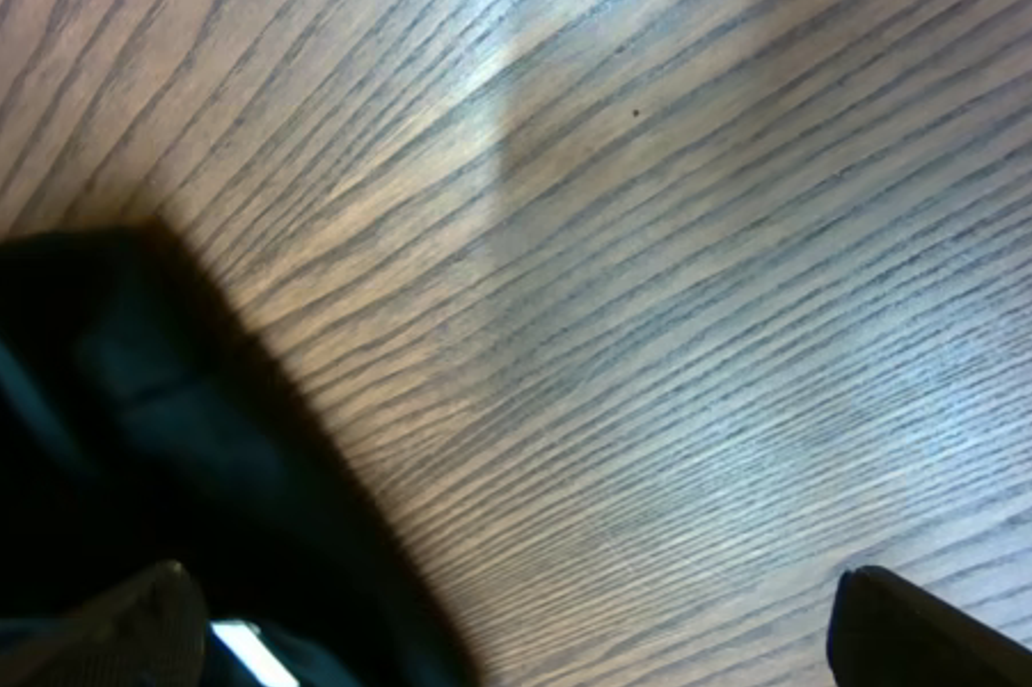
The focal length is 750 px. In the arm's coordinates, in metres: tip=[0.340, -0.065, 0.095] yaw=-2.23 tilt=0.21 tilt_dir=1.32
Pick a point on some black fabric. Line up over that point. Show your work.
Black fabric: pixel (46, 436)
Going straight down, the gripper lands at: (596, 270)
Gap right in the image ≈ -0.146 m
Gap up in the image ≈ -0.048 m
Image right, in the arm's axes = (cos(yaw), sin(yaw)) = (cos(-2.23), sin(-2.23)) = (-0.612, -0.790)
Image up, in the arm's axes = (-sin(yaw), cos(yaw)) = (0.790, -0.612)
Move = gap right * image right + gap up * image up = -0.146 * (-0.612, -0.790) + (-0.048) * (0.790, -0.612) = (0.051, 0.145) m
Goal = tip + move = (0.340, -0.065) + (0.051, 0.145) = (0.391, 0.080) m
Length of the move = sqrt(0.051^2 + 0.145^2) = 0.154 m
Lined up already (within 0.02 m)? 0.154 >= 0.02, so no
